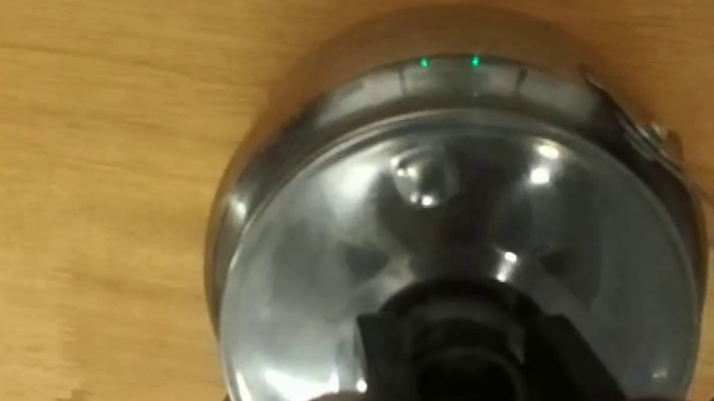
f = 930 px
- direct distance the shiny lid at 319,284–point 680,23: 4.6 inches
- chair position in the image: Not found
